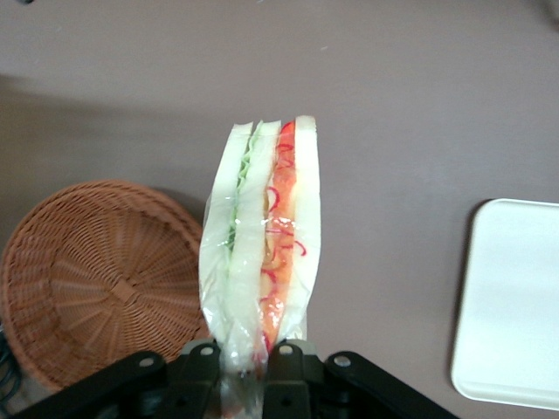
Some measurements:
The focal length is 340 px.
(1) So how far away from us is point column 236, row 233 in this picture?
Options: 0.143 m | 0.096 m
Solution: 0.143 m
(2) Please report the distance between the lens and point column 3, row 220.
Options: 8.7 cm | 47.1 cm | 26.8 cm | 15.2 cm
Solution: 47.1 cm
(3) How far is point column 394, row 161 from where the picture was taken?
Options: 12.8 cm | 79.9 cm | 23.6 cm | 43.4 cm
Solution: 43.4 cm
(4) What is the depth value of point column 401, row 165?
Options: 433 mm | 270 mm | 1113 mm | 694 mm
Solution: 433 mm
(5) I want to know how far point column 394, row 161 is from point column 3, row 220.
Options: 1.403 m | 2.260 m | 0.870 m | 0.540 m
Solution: 0.540 m
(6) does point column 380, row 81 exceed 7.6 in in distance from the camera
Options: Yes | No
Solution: Yes
